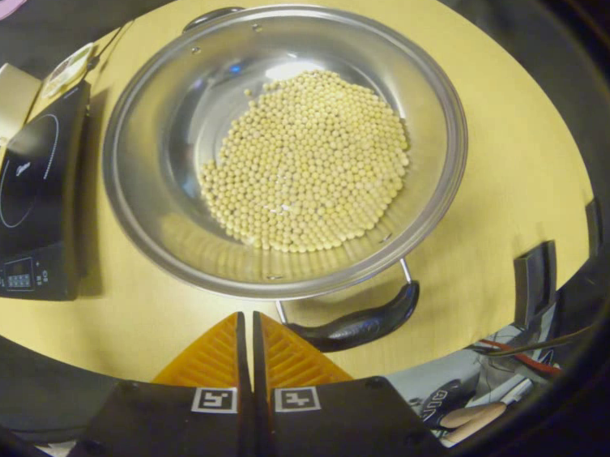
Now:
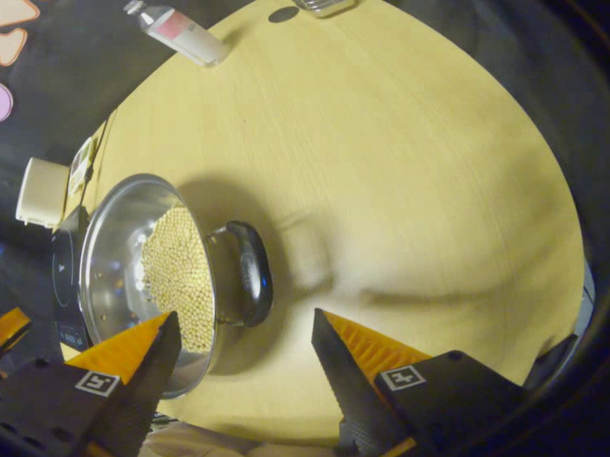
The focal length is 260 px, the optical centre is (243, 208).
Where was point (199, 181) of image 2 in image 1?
hidden
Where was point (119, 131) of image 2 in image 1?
[136, 35]
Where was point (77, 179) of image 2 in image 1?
[60, 81]
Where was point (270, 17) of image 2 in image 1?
out of view
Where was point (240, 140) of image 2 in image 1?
hidden
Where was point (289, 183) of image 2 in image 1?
hidden
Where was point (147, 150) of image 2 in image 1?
hidden
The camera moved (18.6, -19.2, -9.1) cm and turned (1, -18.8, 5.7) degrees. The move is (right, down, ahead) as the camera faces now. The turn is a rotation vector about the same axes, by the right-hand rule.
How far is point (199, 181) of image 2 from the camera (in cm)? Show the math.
In image 1: hidden, so can't triangulate
Estimated depth ~ 32.4 cm
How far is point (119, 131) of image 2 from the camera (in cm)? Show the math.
In image 1: (136, 35)
Lens distortion: too large to triangulate
Estimated depth ~ 55.5 cm
